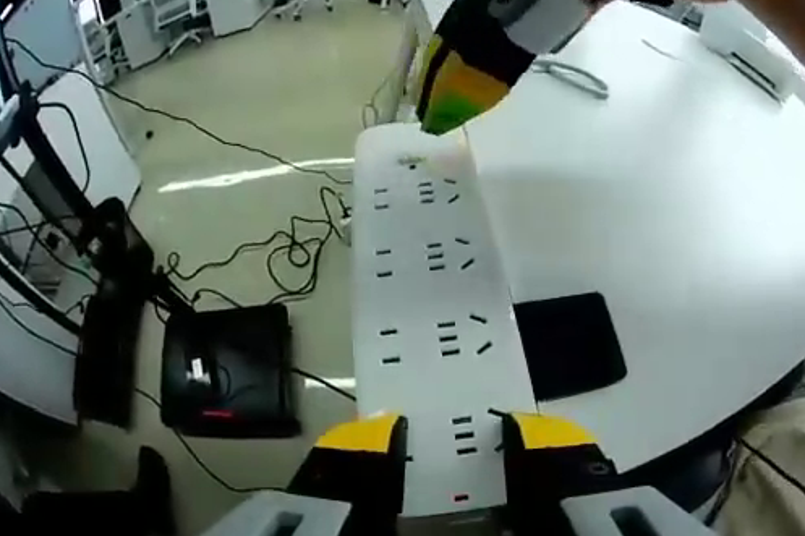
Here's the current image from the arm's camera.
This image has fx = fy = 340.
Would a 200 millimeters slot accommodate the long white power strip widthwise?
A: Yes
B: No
A
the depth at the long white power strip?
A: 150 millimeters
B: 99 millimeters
A
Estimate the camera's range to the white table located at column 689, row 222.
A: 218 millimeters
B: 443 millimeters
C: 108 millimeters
A
